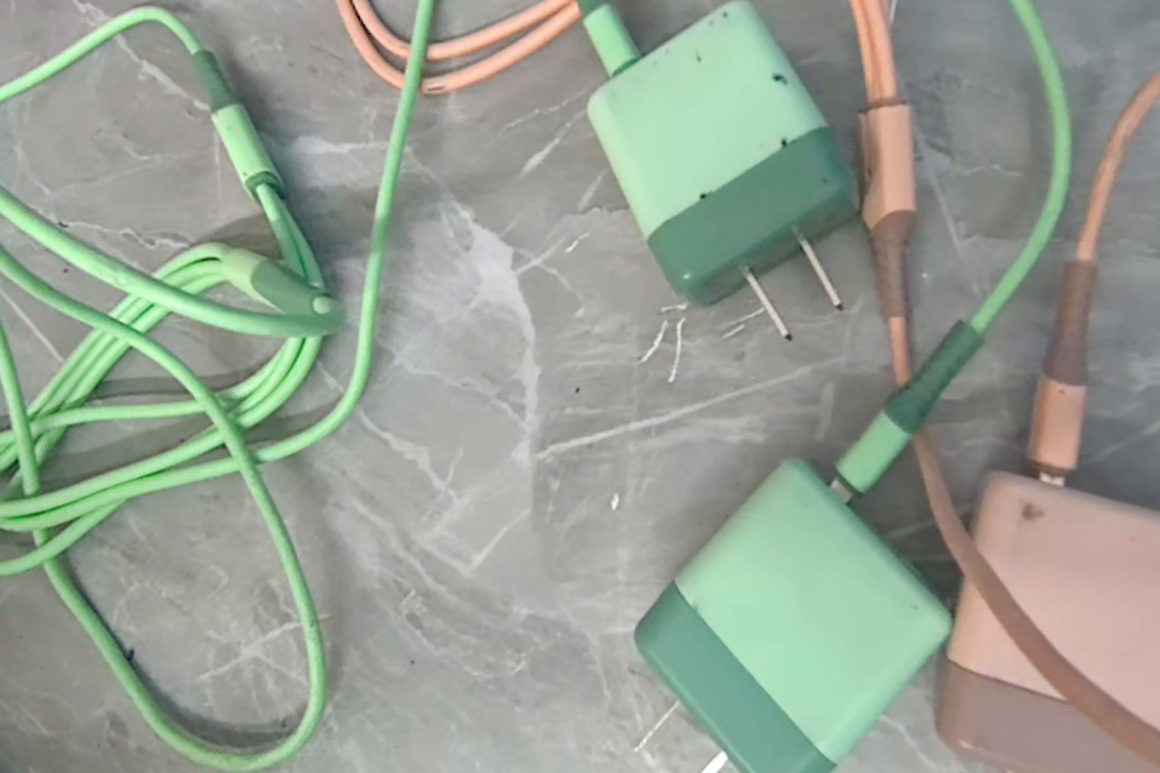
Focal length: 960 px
Prompt: For horizontal centring in the photo, must the pink plug seen at x=1092, y=632 travel left or right?
Response: left

Prompt: Could you check if the green plug seen at x=795, y=632 is to the left or right of the pink plug seen at x=1092, y=632 in this image?
Response: left

Prompt: is the green plug seen at x=795, y=632 more than 100 mm across
Response: No.

